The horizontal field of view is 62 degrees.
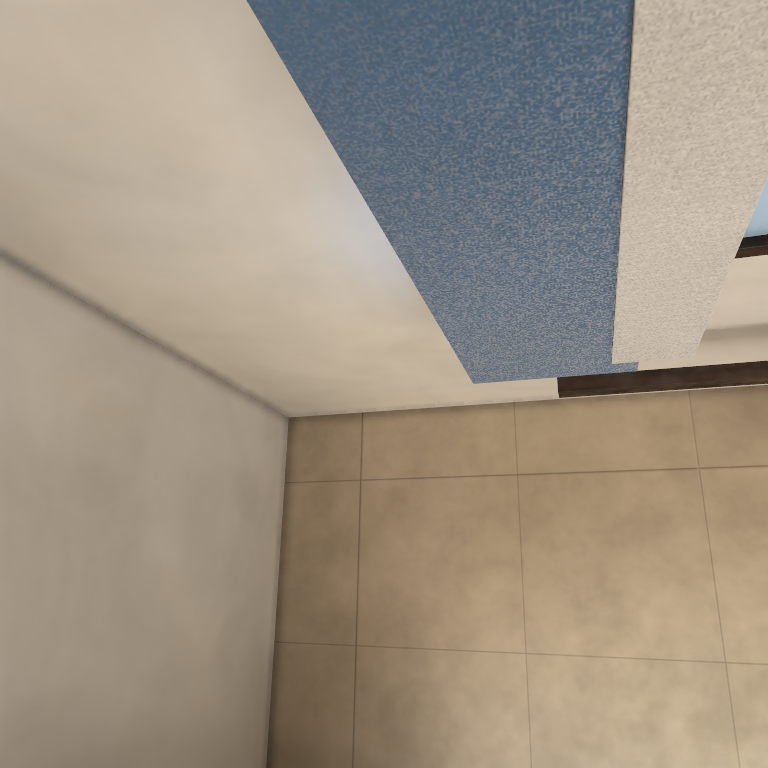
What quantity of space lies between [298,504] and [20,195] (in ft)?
4.89

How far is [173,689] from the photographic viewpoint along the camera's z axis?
1.66 metres

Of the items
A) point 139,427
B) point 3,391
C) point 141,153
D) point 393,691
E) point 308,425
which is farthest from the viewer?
point 308,425

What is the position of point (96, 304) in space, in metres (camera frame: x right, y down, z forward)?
(-0.669, -0.185, 1.481)

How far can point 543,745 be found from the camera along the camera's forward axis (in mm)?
1858

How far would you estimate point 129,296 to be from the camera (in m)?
1.44

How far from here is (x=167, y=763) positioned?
1.62 meters

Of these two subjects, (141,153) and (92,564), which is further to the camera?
(92,564)

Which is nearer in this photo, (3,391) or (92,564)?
(3,391)

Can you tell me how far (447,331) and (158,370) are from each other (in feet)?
3.15

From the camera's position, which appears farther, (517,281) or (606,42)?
(517,281)

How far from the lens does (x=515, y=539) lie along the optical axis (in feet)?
6.73

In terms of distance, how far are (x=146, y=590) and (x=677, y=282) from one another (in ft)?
4.57

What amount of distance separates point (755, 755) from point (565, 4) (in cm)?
197.0

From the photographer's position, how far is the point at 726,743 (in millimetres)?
1728

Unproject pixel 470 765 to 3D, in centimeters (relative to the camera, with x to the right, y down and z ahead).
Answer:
(25.8, 113.8, 189.9)

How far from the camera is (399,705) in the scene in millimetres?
2010

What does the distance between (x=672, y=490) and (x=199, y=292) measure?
1501mm

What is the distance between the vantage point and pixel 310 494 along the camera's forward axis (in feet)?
7.60

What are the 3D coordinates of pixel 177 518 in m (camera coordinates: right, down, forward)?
(-0.562, 0.366, 1.733)

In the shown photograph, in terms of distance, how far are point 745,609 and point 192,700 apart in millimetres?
1564

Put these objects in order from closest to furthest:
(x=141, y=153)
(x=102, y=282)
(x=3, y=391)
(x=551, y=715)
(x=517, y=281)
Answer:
1. (x=517, y=281)
2. (x=141, y=153)
3. (x=3, y=391)
4. (x=102, y=282)
5. (x=551, y=715)

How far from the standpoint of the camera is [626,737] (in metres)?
1.80
